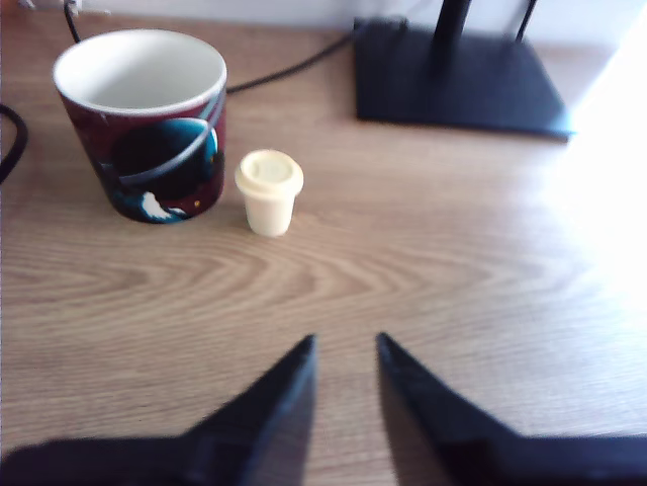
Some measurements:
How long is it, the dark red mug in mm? 107 millimetres.
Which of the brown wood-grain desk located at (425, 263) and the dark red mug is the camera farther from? The brown wood-grain desk.
